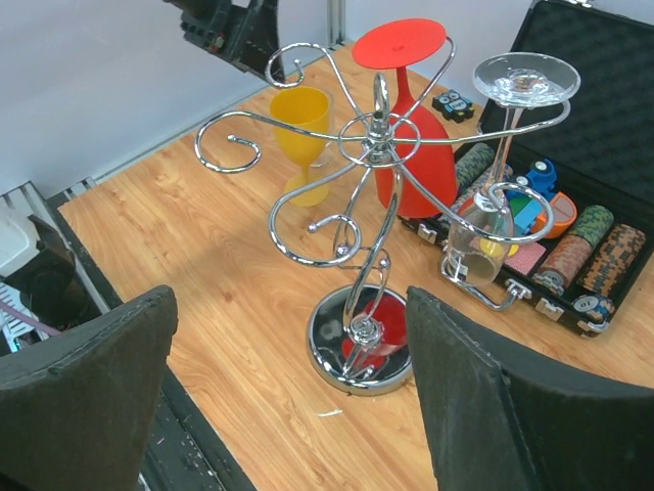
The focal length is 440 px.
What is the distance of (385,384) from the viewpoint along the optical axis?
511mm

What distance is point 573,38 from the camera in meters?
0.606

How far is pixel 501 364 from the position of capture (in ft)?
0.269

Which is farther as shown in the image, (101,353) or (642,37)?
(642,37)

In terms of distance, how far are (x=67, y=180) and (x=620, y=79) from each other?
2.986ft

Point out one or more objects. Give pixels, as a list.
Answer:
- red wine glass (423, 182)
- clear wine glass (527, 78)

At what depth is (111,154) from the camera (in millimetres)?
832

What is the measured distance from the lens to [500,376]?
0.250ft

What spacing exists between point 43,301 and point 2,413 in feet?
1.742

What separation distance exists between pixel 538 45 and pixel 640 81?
138 millimetres

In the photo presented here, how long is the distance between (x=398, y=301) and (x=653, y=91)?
423 mm

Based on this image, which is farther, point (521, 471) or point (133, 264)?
point (133, 264)

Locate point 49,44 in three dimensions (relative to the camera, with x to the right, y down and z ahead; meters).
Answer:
(-0.430, -0.311, 0.650)

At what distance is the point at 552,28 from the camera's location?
2.020 feet

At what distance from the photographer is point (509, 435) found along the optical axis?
0.237 feet

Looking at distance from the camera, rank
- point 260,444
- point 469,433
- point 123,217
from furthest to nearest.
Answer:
point 123,217 → point 260,444 → point 469,433

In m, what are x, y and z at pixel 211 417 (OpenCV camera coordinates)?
(-0.137, 0.202, 0.508)

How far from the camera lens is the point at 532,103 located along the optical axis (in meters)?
0.291
